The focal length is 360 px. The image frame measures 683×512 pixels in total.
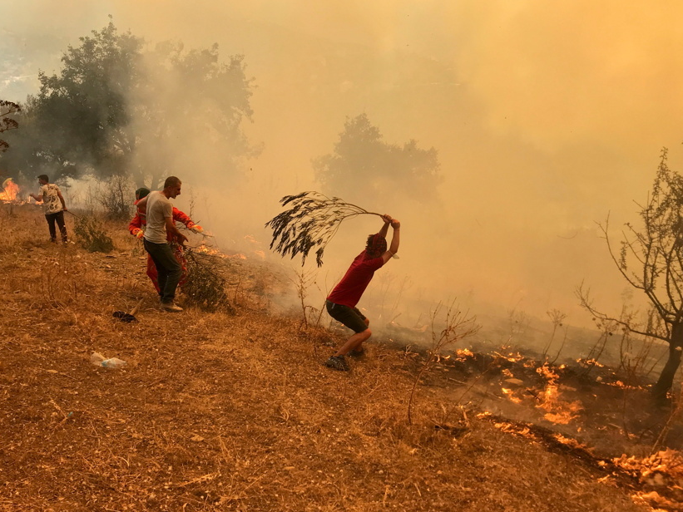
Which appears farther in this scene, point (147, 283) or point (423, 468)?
point (147, 283)

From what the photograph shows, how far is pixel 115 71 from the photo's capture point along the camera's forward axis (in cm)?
1688

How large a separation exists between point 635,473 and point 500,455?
1446 mm

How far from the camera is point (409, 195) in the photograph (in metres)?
28.9

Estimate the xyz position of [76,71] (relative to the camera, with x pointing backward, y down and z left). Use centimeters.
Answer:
(-1664, -857, 1226)

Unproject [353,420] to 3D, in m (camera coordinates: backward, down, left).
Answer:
(-3.85, 1.75, -0.13)

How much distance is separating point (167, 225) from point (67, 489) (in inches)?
147

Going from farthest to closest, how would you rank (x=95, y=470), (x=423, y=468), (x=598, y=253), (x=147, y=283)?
(x=598, y=253)
(x=147, y=283)
(x=423, y=468)
(x=95, y=470)

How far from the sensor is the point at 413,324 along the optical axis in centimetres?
1034

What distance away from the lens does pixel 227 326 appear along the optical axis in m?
5.85

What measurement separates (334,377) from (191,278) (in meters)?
3.20

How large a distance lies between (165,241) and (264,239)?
1554 cm

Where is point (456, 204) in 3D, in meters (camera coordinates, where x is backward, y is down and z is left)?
(-47.74, -6.78, -14.94)

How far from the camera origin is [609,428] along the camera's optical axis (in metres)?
4.88

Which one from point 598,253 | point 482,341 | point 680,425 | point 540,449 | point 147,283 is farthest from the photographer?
point 598,253

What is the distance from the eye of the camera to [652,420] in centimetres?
530

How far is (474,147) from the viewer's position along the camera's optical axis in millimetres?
79652

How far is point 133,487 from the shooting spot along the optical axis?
2.47 metres

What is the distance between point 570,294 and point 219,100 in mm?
29139

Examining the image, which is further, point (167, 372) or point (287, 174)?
point (287, 174)

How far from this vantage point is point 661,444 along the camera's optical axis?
448 cm

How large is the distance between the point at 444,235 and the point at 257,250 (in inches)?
961

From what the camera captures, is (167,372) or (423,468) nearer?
(423,468)
